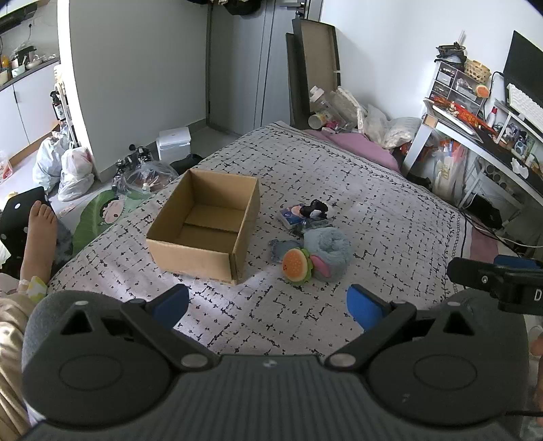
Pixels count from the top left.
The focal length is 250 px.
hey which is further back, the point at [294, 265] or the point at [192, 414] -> The point at [294, 265].
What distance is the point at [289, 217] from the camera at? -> 52.3 centimetres.
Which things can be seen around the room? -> In view are an open cardboard box, a small pile of soft-looking items, a patterned rug, plastic bags, a desk with a monitor and keyboard, and black gripper parts.
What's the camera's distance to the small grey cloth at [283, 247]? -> 48.0 centimetres.
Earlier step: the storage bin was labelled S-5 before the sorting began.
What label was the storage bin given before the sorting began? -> The storage bin was labelled S-5.
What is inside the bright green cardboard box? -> The cardboard box is brown rather than bright green, and it looks empty.
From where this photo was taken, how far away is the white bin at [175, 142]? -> 133.4 centimetres.
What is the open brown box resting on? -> The open brown box is resting on a grey patterned rug or mat.
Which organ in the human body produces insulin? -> The pancreas
